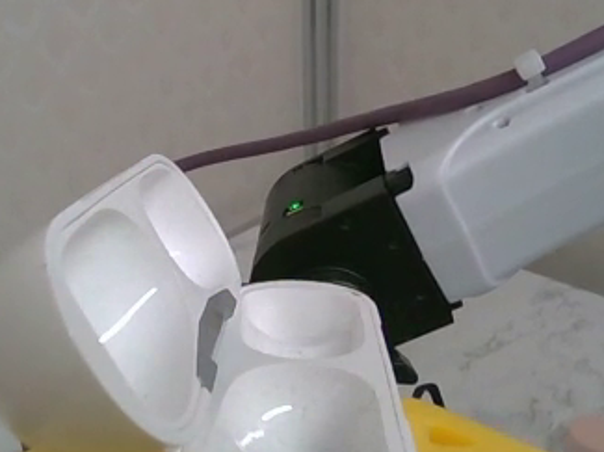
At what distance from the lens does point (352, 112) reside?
3.248 feet

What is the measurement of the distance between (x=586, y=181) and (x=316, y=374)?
19.8cm

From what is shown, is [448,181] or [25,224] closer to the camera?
[448,181]

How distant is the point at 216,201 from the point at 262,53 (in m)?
0.193

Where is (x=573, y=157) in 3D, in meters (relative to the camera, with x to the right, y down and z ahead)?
(0.089, -0.023, 0.241)

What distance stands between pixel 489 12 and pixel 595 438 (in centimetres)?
48.1

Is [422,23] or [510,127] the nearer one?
[510,127]

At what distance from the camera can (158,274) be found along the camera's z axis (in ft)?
0.267

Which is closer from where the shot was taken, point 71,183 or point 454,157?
point 454,157

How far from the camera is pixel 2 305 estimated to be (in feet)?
0.203

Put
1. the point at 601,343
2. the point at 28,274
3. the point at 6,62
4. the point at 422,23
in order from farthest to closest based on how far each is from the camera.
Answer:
the point at 422,23
the point at 601,343
the point at 6,62
the point at 28,274

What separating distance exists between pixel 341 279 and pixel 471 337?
484mm

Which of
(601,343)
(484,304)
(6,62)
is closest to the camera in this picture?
(6,62)

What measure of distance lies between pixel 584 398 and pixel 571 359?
0.180ft

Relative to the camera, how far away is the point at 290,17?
0.923 metres

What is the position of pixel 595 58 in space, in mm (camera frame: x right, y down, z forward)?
(98, -56, 244)

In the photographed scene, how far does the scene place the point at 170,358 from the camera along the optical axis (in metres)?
0.073

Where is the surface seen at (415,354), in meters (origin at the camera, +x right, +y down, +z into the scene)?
(0.105, 0.118, 0.679)

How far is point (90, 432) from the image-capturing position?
63mm

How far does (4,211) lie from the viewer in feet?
2.234

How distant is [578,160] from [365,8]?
0.723 meters

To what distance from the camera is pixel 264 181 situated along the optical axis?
0.977m

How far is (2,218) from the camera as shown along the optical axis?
2.235 ft
